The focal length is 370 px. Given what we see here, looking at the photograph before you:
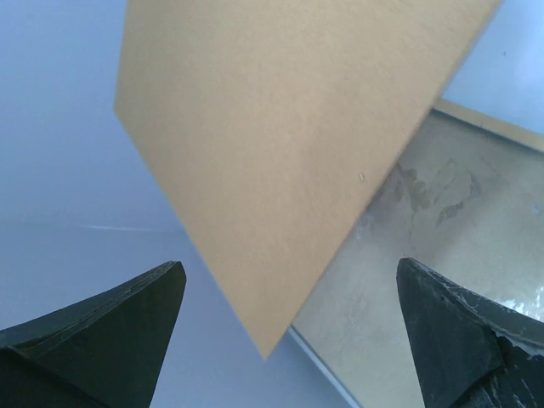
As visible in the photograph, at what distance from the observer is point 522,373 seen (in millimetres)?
60

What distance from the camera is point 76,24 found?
536 mm

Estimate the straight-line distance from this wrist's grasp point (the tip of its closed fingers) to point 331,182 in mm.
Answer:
96

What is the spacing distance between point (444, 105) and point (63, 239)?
624 millimetres

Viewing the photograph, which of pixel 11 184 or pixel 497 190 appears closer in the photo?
pixel 497 190

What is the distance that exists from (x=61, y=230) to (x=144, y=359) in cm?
63.5

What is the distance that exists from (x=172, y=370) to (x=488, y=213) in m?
0.438

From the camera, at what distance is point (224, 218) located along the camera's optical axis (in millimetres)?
340

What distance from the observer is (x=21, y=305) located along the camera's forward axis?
1.619ft

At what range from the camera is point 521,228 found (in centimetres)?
36.4

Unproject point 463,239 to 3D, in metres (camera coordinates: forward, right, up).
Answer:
(0.406, 0.225, -0.041)

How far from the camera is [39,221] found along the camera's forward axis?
0.651m

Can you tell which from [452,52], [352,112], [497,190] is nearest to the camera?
[452,52]

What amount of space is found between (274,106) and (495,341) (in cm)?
22.6

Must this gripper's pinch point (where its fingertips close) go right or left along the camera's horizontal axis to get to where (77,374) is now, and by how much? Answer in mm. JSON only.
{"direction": "left", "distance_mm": 50}

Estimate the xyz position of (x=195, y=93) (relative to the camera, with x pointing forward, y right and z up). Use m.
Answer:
(0.356, -0.071, 0.105)

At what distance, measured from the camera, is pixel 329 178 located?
0.231 meters

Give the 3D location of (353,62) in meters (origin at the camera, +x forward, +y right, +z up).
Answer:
(0.212, 0.048, 0.083)

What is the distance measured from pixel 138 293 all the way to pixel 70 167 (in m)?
0.603

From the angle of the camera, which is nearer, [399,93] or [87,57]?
[399,93]

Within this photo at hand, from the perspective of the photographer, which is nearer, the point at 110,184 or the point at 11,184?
the point at 11,184

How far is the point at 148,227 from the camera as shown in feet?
2.543

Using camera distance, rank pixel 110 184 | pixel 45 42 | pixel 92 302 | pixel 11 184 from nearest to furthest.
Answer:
pixel 92 302
pixel 45 42
pixel 11 184
pixel 110 184

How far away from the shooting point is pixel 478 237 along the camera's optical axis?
0.395 meters

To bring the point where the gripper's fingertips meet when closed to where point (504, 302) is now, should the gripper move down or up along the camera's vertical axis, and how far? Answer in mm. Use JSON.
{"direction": "down", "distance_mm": 80}

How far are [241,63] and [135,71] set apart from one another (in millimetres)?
234

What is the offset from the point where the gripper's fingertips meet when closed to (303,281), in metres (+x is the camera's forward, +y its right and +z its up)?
(0.113, 0.015, -0.029)
